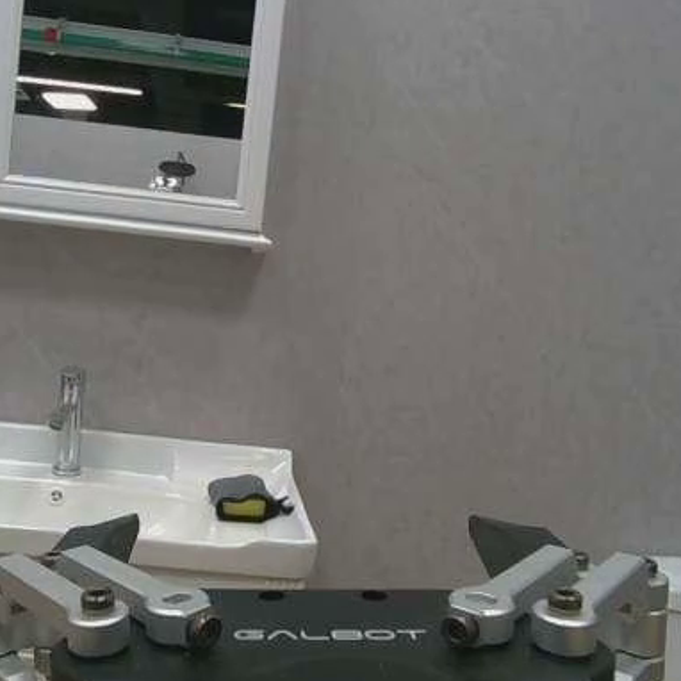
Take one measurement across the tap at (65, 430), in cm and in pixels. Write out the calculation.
Real span ~ 19.1 cm
Edge pixels: (63, 475), (68, 368)
Apparent span = sqrt((68 - 63)**2 + (475 - 368)**2) = 107 px
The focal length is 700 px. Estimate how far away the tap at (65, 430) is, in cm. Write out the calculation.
Depth = focal length * real span / apparent span = 700 * 19.1 / 107 = 125.0 cm
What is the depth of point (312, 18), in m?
1.246
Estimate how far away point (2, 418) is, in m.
1.283
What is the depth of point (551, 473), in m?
1.334
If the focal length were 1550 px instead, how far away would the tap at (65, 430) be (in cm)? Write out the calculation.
Depth = focal length * real span / apparent span = 1550 * 19.1 / 107 = 276.7 cm
